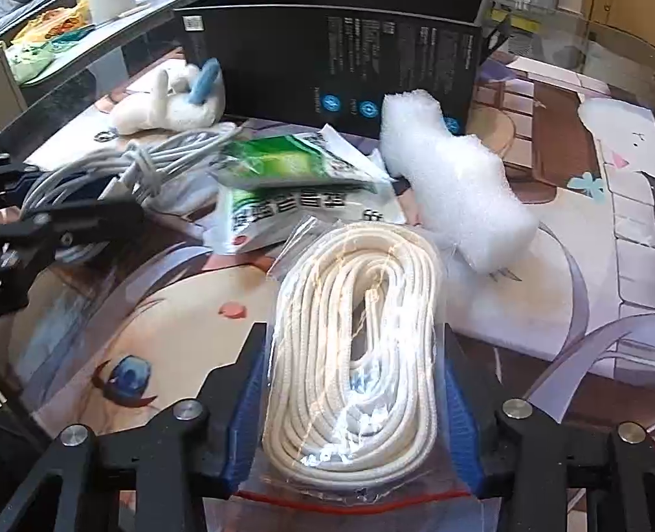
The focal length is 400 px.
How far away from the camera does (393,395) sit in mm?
101

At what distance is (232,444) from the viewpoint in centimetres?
7.4

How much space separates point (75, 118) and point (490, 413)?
0.35 meters

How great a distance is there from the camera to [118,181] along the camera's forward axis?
0.16 m

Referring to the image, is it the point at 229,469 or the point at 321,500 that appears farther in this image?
the point at 321,500

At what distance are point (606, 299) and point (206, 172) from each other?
205 millimetres

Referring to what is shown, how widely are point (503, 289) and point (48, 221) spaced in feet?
0.59

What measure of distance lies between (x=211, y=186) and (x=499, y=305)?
14.8 cm

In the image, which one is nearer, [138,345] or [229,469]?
[229,469]

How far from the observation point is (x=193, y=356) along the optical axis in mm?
138

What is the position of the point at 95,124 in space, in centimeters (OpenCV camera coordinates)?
(-18.2, -10.5, 25.6)

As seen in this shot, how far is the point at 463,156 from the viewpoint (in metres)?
0.14

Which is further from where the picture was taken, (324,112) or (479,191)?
(324,112)

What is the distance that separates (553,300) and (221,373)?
0.415ft

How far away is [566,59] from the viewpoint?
307 mm

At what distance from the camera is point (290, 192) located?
0.503 feet

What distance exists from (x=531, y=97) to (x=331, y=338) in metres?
0.24

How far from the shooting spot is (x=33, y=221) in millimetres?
119

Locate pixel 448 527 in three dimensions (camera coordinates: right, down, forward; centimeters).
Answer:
(3.4, 7.9, 9.6)

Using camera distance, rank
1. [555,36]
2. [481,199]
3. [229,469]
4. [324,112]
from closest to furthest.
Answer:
[229,469] < [481,199] < [324,112] < [555,36]

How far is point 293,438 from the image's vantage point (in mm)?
98

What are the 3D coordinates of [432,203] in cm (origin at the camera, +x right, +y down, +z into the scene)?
(4.1, -2.4, 14.9)

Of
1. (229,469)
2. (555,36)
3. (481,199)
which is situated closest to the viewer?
(229,469)
